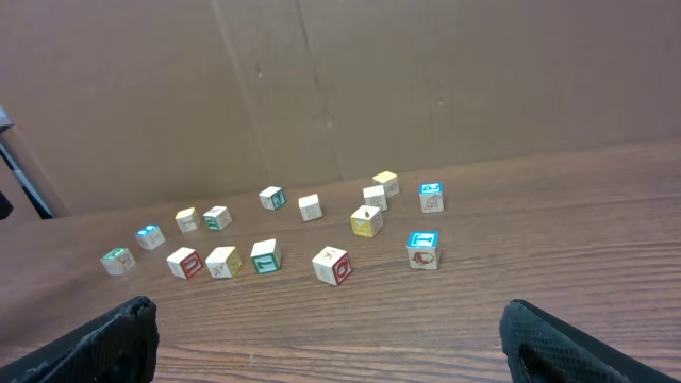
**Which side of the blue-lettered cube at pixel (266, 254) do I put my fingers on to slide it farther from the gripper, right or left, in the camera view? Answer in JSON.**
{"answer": "right"}

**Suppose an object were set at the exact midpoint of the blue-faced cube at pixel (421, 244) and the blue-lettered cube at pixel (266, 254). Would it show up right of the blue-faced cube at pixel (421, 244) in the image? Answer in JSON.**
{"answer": "no"}

